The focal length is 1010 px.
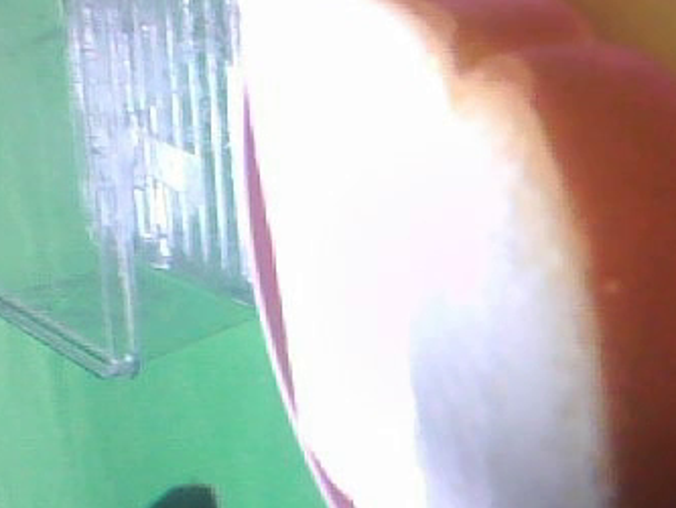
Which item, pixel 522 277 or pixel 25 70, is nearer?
pixel 522 277

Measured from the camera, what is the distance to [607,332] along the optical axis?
0.084 m

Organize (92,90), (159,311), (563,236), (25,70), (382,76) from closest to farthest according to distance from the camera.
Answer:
(563,236) → (382,76) → (159,311) → (92,90) → (25,70)

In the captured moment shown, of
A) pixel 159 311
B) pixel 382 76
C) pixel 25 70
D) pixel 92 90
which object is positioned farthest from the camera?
pixel 25 70

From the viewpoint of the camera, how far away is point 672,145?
8.8 centimetres

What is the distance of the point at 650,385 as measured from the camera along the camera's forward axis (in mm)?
84

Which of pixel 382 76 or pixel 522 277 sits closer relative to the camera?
pixel 522 277

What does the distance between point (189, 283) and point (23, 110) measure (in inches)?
4.75

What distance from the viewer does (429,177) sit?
105mm

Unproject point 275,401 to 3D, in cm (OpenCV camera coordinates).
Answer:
(-1.9, 4.5, 31.2)

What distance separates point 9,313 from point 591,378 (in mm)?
275

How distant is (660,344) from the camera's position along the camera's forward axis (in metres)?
0.084

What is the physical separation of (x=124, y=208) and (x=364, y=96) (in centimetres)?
25.8

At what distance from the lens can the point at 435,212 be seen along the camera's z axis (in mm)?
105

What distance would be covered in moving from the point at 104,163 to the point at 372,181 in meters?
0.264

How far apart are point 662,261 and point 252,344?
0.240m

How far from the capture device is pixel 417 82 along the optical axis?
0.104 m

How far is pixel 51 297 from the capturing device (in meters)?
0.345

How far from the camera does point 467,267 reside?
99mm

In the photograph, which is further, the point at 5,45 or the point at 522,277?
the point at 5,45

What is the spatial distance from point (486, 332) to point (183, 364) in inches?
10.63

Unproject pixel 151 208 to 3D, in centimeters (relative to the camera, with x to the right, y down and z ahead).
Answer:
(-6.2, -1.5, 34.8)

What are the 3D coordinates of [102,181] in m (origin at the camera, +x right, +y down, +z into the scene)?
(-0.083, -0.025, 0.373)
